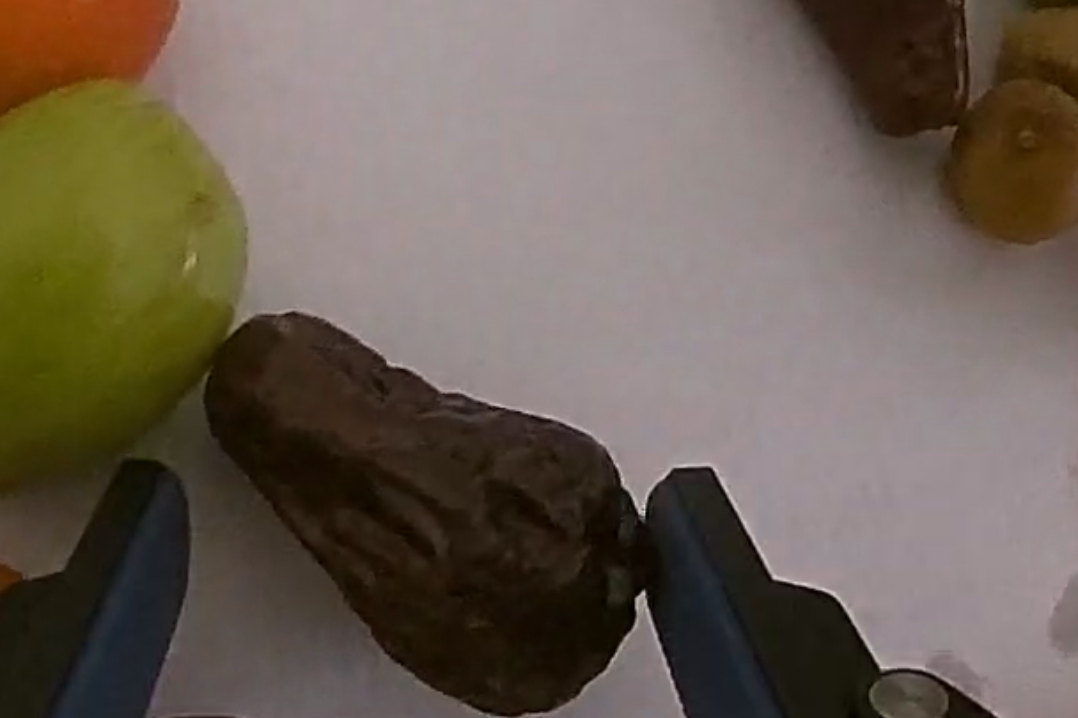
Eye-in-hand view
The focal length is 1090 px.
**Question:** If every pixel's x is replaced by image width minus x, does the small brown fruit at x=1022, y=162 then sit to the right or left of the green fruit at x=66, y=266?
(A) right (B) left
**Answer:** B

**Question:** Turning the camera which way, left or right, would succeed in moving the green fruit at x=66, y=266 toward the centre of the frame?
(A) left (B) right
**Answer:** A

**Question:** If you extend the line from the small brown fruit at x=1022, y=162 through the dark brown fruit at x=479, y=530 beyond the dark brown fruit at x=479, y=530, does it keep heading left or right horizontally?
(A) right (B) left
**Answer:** B

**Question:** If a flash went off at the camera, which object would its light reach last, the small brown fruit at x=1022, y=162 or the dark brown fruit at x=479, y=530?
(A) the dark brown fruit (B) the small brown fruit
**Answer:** B

